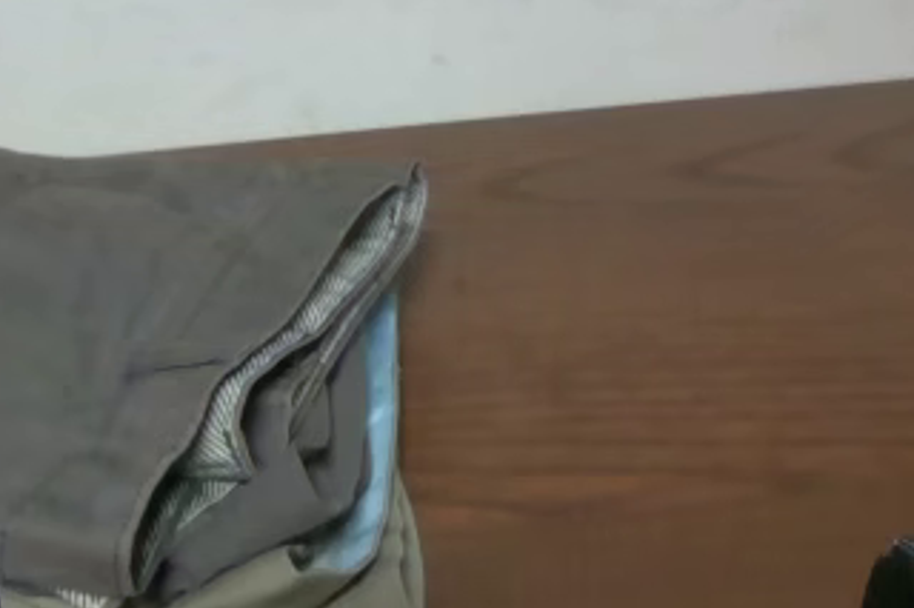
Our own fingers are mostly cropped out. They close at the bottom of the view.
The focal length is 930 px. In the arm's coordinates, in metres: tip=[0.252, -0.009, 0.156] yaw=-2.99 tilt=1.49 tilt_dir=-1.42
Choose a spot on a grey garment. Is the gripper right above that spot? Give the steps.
Grey garment: pixel (29, 389)
Going straight down, the gripper lands: below the image
Gap right in the image: about -0.137 m
Gap up in the image: about 0.172 m
Image right, in the arm's axes = (cos(yaw), sin(yaw)) = (cos(-2.99), sin(-2.99)) = (-0.989, -0.151)
Image up, in the arm's axes = (-sin(yaw), cos(yaw)) = (0.151, -0.989)
Move = gap right * image right + gap up * image up = -0.137 * (-0.989, -0.151) + 0.172 * (0.151, -0.989) = (0.161, -0.149) m
Target = tip + move = (0.252, -0.009) + (0.161, -0.149) = (0.413, -0.158) m
Distance to move = sqrt(0.161^2 + (-0.149)^2) = 0.219 m
Lined up (within 0.02 m)? 0.219 >= 0.02, so no
